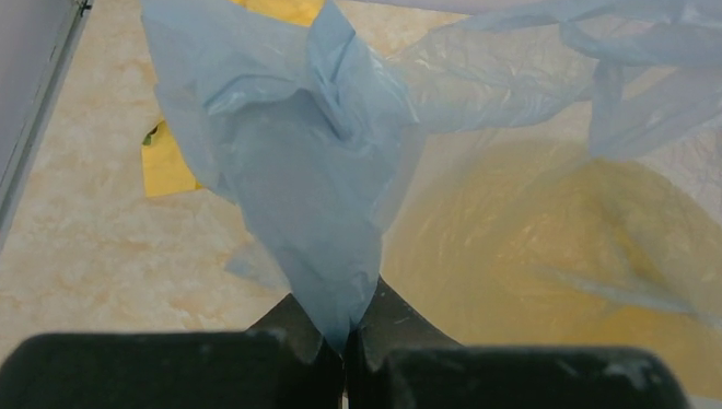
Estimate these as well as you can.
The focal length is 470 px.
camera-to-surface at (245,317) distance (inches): 19.1
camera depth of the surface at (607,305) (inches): 6.8
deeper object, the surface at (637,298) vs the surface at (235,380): surface at (637,298)
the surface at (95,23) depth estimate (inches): 23.3
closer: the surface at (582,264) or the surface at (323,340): surface at (323,340)
